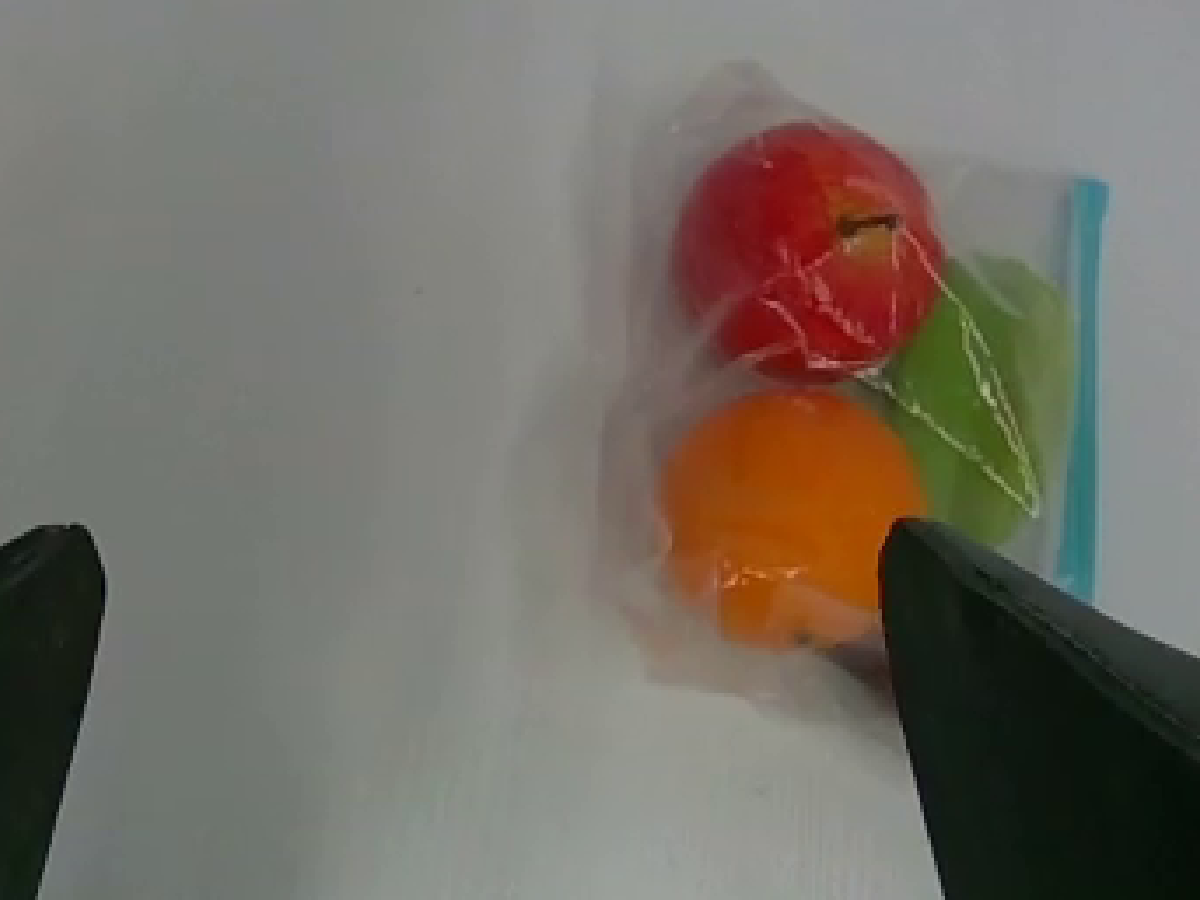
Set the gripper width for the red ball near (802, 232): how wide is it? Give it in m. Something like 0.078 m.
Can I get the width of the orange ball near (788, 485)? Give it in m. Maybe 0.070 m.
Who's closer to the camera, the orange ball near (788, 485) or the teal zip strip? The orange ball sits closer.
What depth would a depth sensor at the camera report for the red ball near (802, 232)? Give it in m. It's roughly 0.382 m from the lens.
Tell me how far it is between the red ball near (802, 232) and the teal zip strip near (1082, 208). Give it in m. Just about 0.159 m.
